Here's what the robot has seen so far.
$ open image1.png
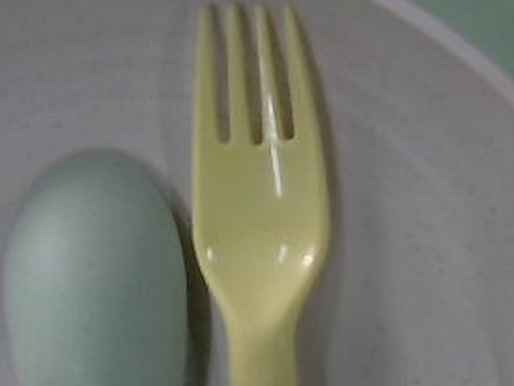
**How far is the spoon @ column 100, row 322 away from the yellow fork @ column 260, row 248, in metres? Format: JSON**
{"estimate_m": 0.032}

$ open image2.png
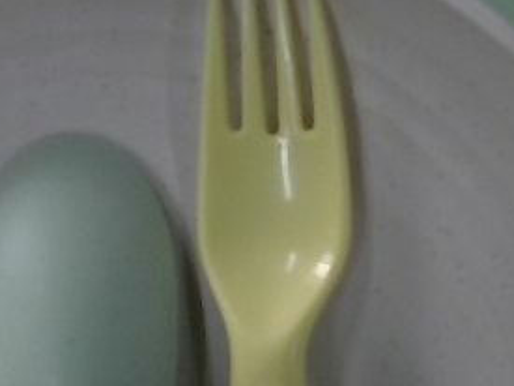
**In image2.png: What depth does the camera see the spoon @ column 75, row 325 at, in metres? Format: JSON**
{"estimate_m": 0.138}

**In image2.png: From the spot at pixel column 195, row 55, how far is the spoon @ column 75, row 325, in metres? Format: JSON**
{"estimate_m": 0.047}

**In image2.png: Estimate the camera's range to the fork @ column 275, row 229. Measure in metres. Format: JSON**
{"estimate_m": 0.142}

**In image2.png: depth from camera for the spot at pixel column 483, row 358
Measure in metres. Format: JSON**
{"estimate_m": 0.141}

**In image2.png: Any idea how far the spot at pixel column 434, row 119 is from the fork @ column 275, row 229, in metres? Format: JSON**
{"estimate_m": 0.031}

